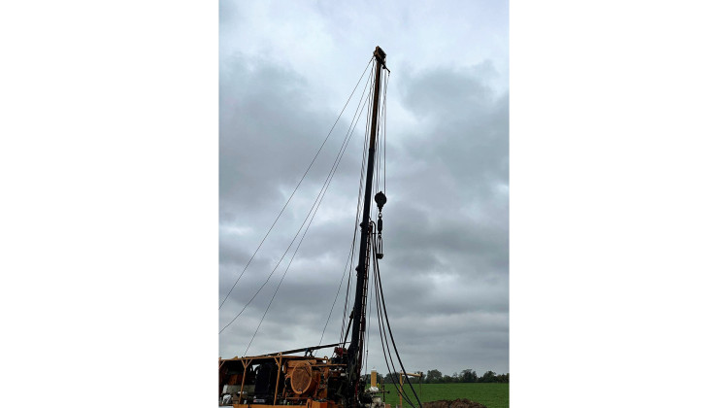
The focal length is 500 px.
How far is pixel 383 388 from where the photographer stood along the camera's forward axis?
58.0 ft

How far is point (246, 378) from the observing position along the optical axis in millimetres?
17719

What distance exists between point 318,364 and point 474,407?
18.3 m

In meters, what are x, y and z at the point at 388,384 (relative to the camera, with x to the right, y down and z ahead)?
(0.89, 6.46, 18.02)

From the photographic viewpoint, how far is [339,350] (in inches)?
698

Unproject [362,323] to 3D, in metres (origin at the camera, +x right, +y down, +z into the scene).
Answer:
(-0.05, 4.31, 18.19)

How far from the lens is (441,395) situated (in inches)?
2453

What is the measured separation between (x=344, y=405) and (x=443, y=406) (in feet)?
60.3

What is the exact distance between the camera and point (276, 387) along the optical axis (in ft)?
53.2

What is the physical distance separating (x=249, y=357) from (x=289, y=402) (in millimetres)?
2690

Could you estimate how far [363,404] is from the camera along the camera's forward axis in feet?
56.1

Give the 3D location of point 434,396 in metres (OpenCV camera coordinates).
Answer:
(8.33, 22.81, 59.44)

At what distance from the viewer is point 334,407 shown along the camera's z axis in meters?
15.9

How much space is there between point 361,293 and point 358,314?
2.47 feet

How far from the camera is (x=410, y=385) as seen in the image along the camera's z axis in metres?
17.3

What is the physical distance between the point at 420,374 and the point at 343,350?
295 centimetres

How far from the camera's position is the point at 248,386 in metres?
17.7
